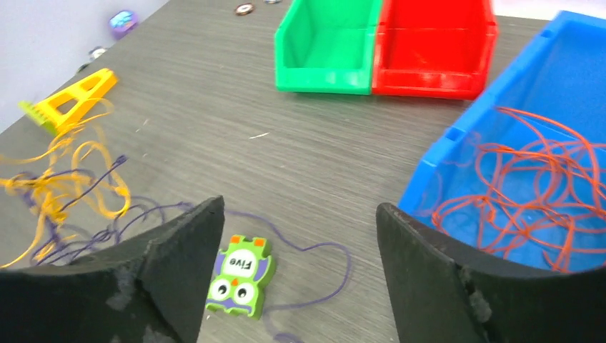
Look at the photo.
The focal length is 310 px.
The spot at [420, 215] further away than the spot at [185, 83]?
A: Yes
B: No
Answer: B
The spot at [168, 110] is how far from the spot at [185, 83]?
A: 60 mm
B: 37 mm
Answer: A
what is the distance from camera to the spot at [183, 161] minus the distance to the spot at [266, 283]
A: 111 mm
B: 227 mm
C: 54 mm
D: 463 mm
Answer: A
Which is nearer to the camera, would you say: the spot at [279, 106] or the spot at [270, 266]?
A: the spot at [279, 106]
B: the spot at [270, 266]
Answer: B
